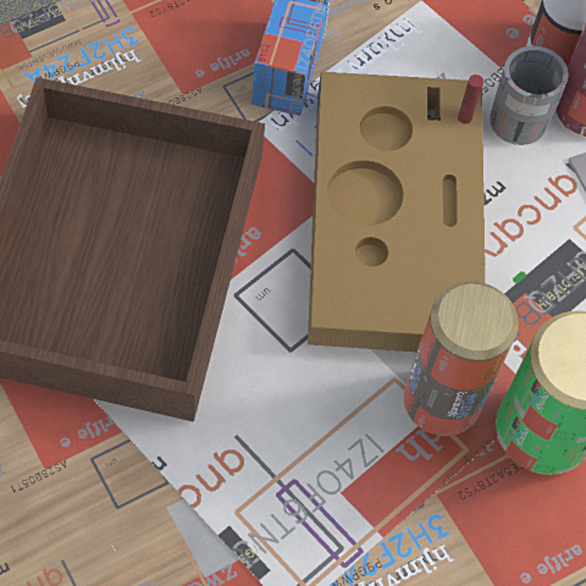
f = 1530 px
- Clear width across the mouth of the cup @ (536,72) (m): 0.038 m
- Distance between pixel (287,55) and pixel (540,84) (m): 0.191 m
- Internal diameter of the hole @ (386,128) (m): 0.039 m
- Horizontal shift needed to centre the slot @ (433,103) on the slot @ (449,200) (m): 0.082 m
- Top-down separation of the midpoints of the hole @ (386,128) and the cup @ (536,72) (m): 0.107 m
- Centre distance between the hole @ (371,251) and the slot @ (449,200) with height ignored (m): 0.071 m
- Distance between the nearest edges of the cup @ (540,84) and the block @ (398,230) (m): 0.010 m
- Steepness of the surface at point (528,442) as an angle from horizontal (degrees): 90°
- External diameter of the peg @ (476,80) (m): 0.011 m
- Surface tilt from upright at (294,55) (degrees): 90°
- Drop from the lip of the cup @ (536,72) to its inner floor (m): 0.060 m
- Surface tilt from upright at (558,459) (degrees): 0°
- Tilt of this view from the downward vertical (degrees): 27°
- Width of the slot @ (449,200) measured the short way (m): 0.010 m
